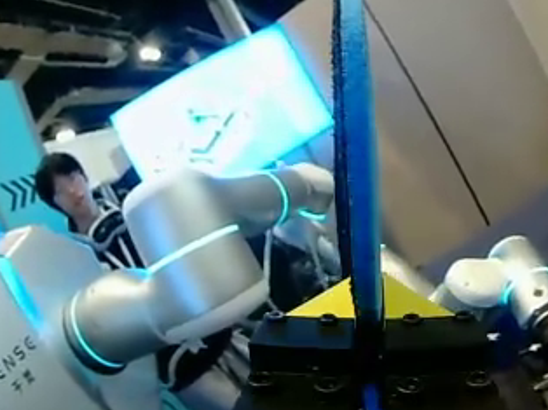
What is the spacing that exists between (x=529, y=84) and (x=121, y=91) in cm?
581.0

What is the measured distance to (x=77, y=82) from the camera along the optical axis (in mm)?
5391

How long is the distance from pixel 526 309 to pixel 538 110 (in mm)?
1573

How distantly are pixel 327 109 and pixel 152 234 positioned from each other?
65.65 inches

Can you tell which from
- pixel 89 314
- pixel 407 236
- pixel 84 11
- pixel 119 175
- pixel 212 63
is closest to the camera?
pixel 89 314

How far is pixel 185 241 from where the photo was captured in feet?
1.270

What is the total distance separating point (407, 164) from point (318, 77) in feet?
2.305

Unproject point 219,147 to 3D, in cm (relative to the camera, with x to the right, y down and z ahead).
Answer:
(-28.3, -28.0, 183.7)

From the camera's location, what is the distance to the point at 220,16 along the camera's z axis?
5.332m

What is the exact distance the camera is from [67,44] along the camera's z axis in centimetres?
488.0

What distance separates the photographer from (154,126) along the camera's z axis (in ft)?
5.792

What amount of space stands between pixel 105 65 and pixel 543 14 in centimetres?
609.3

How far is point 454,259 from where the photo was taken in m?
0.906

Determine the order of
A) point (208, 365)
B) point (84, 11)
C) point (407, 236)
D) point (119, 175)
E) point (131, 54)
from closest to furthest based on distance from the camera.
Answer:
point (208, 365) → point (407, 236) → point (119, 175) → point (84, 11) → point (131, 54)

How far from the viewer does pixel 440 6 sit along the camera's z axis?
1.520 metres

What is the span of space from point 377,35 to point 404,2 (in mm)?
230

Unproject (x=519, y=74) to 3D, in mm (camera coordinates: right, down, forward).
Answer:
(1225, -647, 1470)

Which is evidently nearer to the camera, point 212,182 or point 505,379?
point 212,182

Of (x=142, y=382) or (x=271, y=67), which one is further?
(x=271, y=67)

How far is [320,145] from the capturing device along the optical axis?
6.551ft

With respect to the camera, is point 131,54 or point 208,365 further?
point 131,54

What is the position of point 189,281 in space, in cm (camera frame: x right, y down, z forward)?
(-9.2, 8.2, 38.0)

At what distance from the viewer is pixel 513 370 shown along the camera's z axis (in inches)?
18.73
